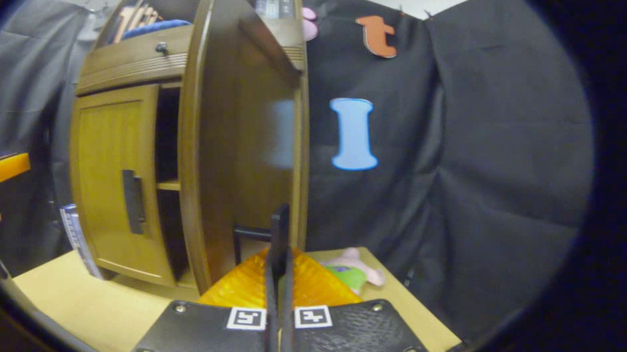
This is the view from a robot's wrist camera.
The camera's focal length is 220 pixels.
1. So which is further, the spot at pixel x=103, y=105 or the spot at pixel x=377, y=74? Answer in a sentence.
Between the spot at pixel x=377, y=74 and the spot at pixel x=103, y=105, the one that lies farther from the camera is the spot at pixel x=377, y=74.
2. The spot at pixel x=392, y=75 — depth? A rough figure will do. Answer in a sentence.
Looking through the camera, the spot at pixel x=392, y=75 is about 76cm away.
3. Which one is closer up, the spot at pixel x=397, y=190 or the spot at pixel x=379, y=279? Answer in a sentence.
Of the two, the spot at pixel x=397, y=190 and the spot at pixel x=379, y=279, the one nearest the camera is the spot at pixel x=379, y=279.
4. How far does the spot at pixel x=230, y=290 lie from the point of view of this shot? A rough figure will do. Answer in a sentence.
The spot at pixel x=230, y=290 has a depth from the camera of 8cm.
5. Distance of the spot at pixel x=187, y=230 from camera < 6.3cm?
nope
